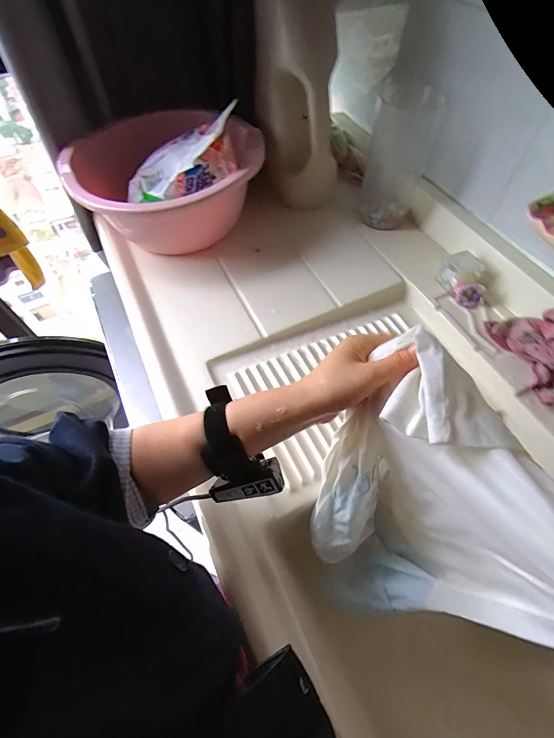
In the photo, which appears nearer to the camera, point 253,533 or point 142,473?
point 142,473

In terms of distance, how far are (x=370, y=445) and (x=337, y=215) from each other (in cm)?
49.8

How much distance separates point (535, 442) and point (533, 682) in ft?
1.065

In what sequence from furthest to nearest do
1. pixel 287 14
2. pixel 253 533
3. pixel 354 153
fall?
pixel 354 153, pixel 287 14, pixel 253 533

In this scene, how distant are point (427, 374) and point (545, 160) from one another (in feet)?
1.460

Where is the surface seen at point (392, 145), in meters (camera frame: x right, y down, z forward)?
(0.192, -0.373, 0.593)

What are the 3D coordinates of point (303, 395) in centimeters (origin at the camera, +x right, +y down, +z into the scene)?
(2.3, 2.4, 31.6)

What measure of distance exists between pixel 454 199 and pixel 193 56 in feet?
2.183

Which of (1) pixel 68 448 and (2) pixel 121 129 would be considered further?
(2) pixel 121 129

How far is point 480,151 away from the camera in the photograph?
0.548 metres

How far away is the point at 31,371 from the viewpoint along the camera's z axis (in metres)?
0.835

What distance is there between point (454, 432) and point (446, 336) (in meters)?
0.350

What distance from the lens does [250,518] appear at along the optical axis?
1.352 feet

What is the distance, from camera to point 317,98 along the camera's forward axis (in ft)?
1.876

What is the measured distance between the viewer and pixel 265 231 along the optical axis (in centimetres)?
68.7

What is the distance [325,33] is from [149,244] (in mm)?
416

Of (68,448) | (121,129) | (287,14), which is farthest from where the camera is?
(121,129)

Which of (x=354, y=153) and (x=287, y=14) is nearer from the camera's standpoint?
(x=287, y=14)

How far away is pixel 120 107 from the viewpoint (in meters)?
0.850

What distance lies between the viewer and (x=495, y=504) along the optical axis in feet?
0.848

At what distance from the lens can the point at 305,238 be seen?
688 mm

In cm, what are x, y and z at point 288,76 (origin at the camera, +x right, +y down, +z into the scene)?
(1.8, -46.1, 56.0)

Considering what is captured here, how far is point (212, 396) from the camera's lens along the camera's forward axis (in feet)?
1.133
